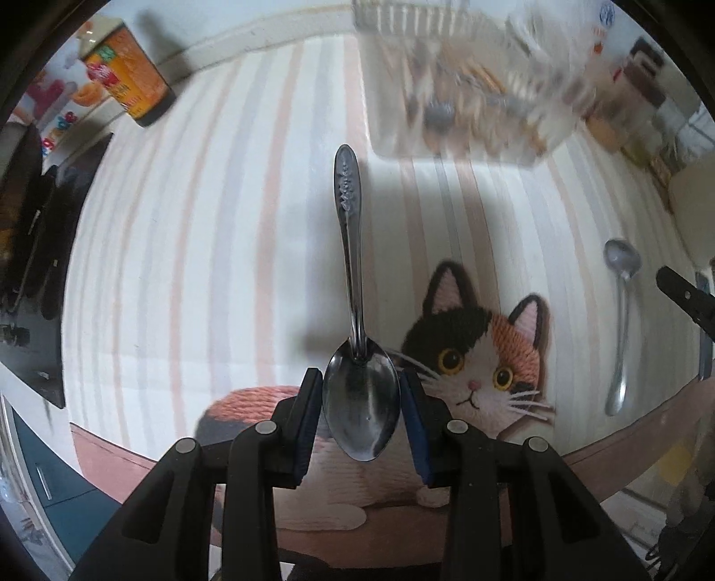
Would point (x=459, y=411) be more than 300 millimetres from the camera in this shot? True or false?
false
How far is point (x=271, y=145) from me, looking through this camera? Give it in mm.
Looks like 191 millimetres.
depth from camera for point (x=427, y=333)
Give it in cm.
Around 16.3 centimetres.
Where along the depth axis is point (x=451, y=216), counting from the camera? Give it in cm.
The depth is 17.4 centimetres.
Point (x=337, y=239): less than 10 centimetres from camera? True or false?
false
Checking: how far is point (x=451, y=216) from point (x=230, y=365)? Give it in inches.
Looks like 7.1 inches.
